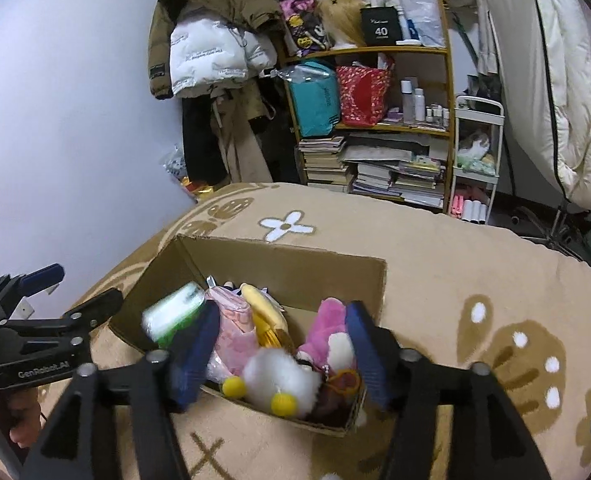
How much deeper does the point at <474, 81> sit in the image than the point at <209, 434>? Answer: ~42.5 centimetres
How much deeper does the point at <68, 198> sit in the image than the point at <480, 315>? Answer: ~56.4 centimetres
How much deeper does the point at <125, 152> sit in the image than the point at <464, 249>? Answer: ~63.5 centimetres
How far back from the lens is the point at <338, 274>? Answer: ~23.8 centimetres
how far between the point at <474, 81> and the point at <209, 434> Answer: ~116.8 centimetres
From the point at <338, 274>, how far is the point at <464, 249>? Answer: ~25.7 centimetres
